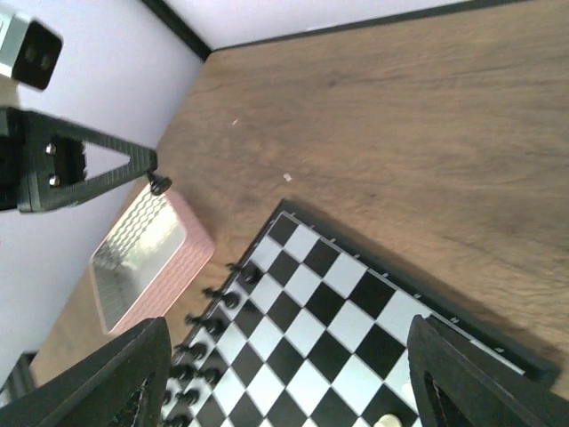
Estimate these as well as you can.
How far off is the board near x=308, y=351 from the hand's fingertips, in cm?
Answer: Right now, the board near x=308, y=351 is 22.8 cm from the gripper tips.
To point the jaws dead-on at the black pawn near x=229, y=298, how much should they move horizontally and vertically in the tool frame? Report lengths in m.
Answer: The sideways and vertical offset from the gripper's axis to the black pawn near x=229, y=298 is 0.062 m to the left and 0.171 m down.
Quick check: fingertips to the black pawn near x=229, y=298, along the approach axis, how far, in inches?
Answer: In the pointing direction, the distance still to close between the jaws and the black pawn near x=229, y=298 is 9.0 in.
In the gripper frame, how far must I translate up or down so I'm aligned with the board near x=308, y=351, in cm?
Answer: In the gripper's frame, the vertical correction needed to align with the board near x=308, y=351 is 16.8 cm down.
